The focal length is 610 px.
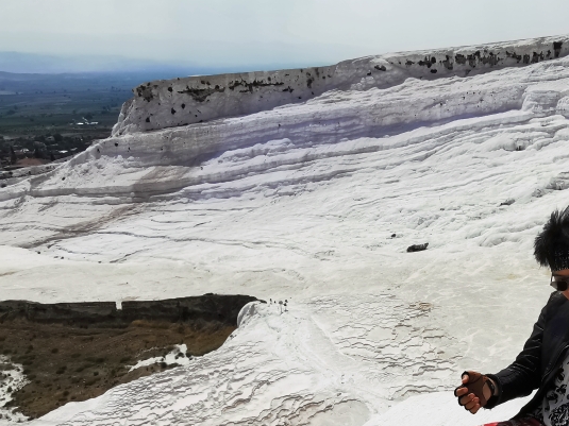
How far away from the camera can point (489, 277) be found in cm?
929

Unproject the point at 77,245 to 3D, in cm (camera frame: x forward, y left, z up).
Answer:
(1848, 540, -106)

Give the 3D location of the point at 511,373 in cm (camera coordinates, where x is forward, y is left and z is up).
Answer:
(280, -111, -78)

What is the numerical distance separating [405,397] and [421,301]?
2710mm

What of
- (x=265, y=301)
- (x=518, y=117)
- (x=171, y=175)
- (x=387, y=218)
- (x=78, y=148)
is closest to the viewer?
(x=265, y=301)

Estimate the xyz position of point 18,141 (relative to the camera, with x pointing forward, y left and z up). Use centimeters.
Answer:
(7900, 2814, 695)

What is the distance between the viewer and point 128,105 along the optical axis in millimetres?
26123

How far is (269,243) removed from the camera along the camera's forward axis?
14.8 metres

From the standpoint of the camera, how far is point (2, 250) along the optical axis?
19112mm

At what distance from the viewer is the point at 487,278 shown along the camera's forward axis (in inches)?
365

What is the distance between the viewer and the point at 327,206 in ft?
55.4

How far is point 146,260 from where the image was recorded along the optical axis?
15.2 meters

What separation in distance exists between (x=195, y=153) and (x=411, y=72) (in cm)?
855

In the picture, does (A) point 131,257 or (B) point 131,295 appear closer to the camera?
(B) point 131,295

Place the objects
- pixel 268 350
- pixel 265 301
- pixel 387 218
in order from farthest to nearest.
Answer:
1. pixel 387 218
2. pixel 265 301
3. pixel 268 350

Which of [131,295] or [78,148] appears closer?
[131,295]

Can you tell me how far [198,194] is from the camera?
20.1m

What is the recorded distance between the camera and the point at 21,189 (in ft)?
79.8

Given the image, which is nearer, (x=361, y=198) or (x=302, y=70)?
(x=361, y=198)

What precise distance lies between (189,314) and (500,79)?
49.1ft

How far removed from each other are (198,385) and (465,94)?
15.6 meters

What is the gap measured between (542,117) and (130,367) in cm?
1401

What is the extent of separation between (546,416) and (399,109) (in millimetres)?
18783
